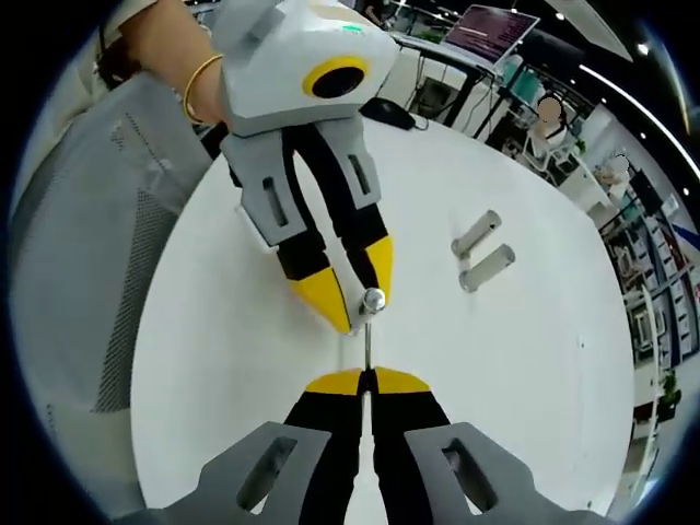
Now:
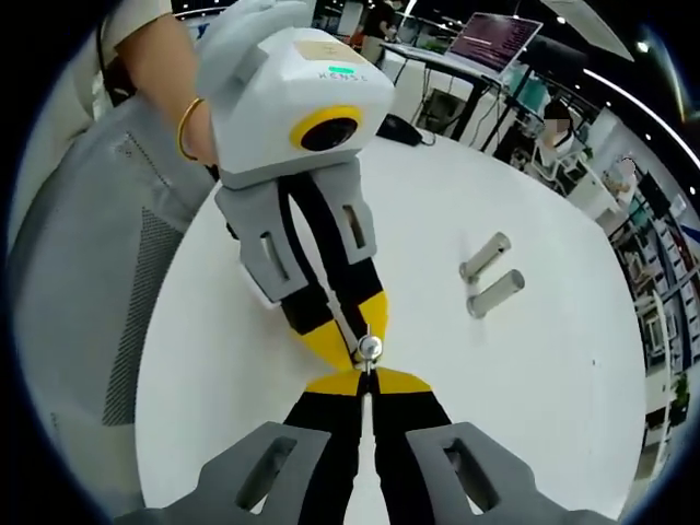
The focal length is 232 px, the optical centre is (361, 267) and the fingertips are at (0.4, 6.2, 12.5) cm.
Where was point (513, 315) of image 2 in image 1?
[504, 291]
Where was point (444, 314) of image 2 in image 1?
[437, 288]
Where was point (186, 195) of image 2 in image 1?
[181, 178]
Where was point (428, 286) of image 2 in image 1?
[422, 260]
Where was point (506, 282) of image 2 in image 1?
[497, 256]
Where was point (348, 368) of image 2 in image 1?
[346, 329]
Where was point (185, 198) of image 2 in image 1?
[180, 180]
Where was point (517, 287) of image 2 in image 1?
[509, 260]
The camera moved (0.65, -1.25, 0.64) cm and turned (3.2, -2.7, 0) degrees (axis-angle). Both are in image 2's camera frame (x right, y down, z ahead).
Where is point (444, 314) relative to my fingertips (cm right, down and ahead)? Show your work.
In image 1: (437, 288)
Lens distortion: too large to triangulate
Estimated depth ≈ 20.6 cm
Right of the camera ≈ 7.8 cm
Down from the camera ≈ 4.4 cm
From the fingertips = (right, down, depth) − fingertips = (7.8, 4.4, 20.6) − (0.4, 6.2, 12.5) = (7.4, -1.8, 8.1) cm
Between the fingers? no
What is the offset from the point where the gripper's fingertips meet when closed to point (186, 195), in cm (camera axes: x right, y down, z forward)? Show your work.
In image 1: (181, 178)
Lens distortion: too large to triangulate
Estimated depth ≈ 20.2 cm
Right of the camera ≈ -20.2 cm
Down from the camera ≈ -8.3 cm
From the fingertips = (right, down, depth) − fingertips = (-20.2, -8.3, 20.2) − (0.4, 6.2, 12.5) = (-20.6, -14.5, 7.7) cm
Between the fingers? no
